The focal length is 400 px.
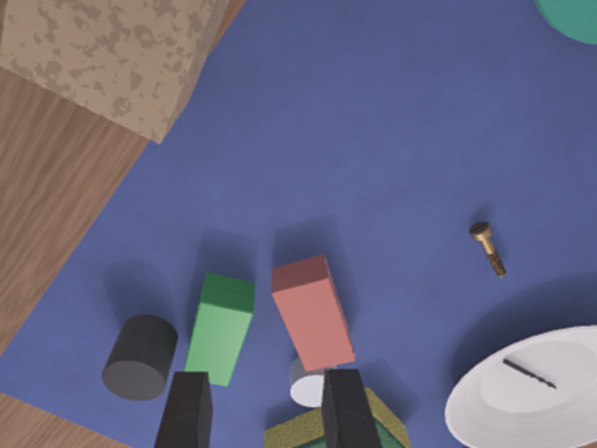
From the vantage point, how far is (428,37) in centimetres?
19.4

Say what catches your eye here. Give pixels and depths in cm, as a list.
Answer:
- block [312,312]: 24.1 cm
- cap [307,383]: 28.0 cm
- box [116,23]: 12.6 cm
- bolt [488,246]: 24.3 cm
- cylinder [140,358]: 23.4 cm

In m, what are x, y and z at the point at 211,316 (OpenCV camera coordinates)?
(-0.051, 0.055, 0.232)

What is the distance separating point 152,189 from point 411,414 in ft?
0.903

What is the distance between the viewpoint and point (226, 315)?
0.232 metres

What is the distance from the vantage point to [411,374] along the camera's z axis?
1.017 ft

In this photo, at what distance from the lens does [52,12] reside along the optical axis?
0.405 ft

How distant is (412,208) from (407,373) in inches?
5.66

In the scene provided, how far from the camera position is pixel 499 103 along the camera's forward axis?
0.211 m

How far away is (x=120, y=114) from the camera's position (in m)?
0.139

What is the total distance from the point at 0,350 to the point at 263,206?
23.2cm

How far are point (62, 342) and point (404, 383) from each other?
26.1 cm

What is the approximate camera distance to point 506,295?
10.78 inches

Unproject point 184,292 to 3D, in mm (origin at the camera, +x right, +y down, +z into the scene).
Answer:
(-76, 46, 259)

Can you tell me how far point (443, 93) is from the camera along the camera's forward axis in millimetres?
207
